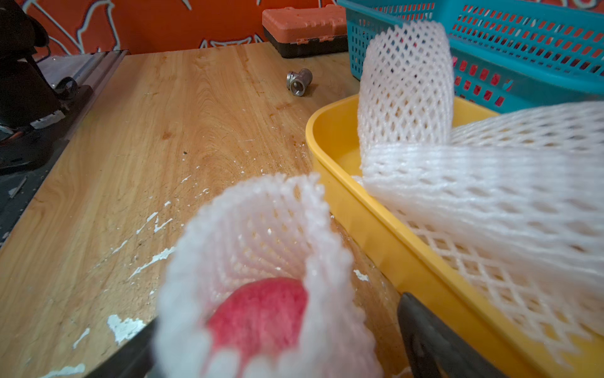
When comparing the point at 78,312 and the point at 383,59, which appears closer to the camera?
the point at 78,312

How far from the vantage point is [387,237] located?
12.3cm

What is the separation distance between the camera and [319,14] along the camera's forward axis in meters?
0.491

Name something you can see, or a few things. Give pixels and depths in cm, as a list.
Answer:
- small metal fitting (299, 83): 34.6 cm

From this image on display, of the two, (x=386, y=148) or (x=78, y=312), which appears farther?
(x=78, y=312)

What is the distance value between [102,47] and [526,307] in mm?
755

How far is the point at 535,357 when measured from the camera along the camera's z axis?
7.7 cm

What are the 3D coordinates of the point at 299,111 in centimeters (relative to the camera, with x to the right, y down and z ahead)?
(0.6, -10.2, 31.9)

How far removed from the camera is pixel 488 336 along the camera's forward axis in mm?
92

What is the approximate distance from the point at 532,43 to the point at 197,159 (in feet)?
1.696

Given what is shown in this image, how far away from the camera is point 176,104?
1.087 feet

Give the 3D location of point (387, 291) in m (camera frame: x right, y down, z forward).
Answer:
(0.065, 0.071, 0.151)

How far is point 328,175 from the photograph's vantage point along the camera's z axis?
15.1 cm

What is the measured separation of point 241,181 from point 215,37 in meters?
0.492

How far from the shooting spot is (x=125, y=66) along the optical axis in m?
0.433

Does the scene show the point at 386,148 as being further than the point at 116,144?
No

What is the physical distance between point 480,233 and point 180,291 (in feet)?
0.407

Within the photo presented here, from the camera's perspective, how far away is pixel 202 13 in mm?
504
